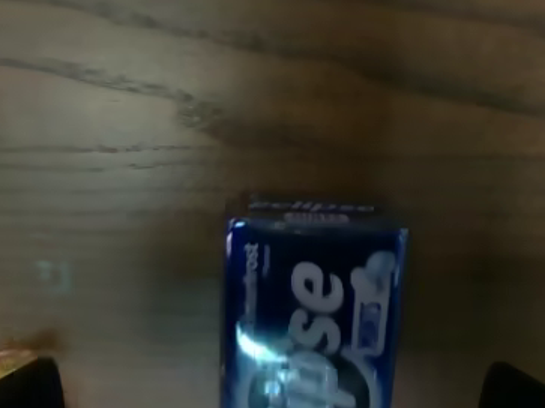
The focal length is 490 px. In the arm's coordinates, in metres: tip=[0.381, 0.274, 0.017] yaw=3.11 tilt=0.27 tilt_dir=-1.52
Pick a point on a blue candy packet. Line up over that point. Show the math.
Blue candy packet: pixel (310, 335)
Where the gripper would land: (276, 355)
Error right in the image ≈ 0.007 m
Error up in the image ≈ 0.004 m
Image right, in the arm's axes = (cos(yaw), sin(yaw)) = (cos(3.11), sin(3.11)) = (-1.000, 0.032)
Image up, in the arm's axes = (-sin(yaw), cos(yaw)) = (-0.032, -1.000)
Move = error right × image right + error up × image up = 0.007 × (-1.000, 0.032) + 0.004 × (-0.032, -1.000) = (-0.007, -0.004) m
Target = tip + move = (0.381, 0.274) + (-0.007, -0.004) = (0.374, 0.270) m
Length of the move = √((-0.007)² + (-0.004)²) = 0.008 m
Already lined up (within 0.02 m)? 0.008 < 0.02, so yes
